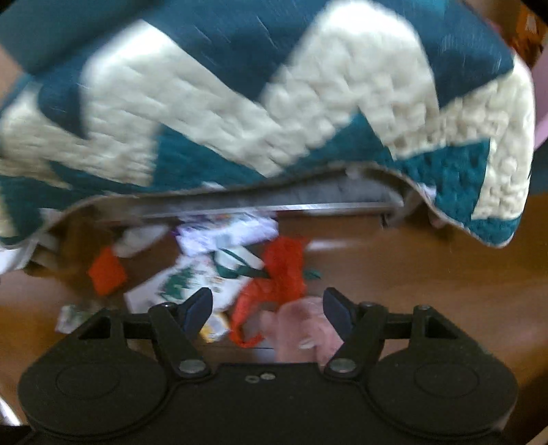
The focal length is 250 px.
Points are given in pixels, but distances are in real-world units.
Estimate the distance that separates pixel (x=336, y=363) and pixel (x=448, y=275). Use a full sentence. The direct distance between pixel (x=336, y=363) and pixel (x=448, y=275) works out to 0.489 meters.
Estimate the distance that separates pixel (x=102, y=219) and pixel (x=142, y=302). Use a full sentence. The direct distance between pixel (x=102, y=219) and pixel (x=142, y=302) works out to 0.175 meters.
Estimate the distance that separates pixel (x=253, y=83) and pixel (x=174, y=331). Use a full sentence. The direct distance between pixel (x=253, y=83) and pixel (x=174, y=331) works out to 0.145 meters.
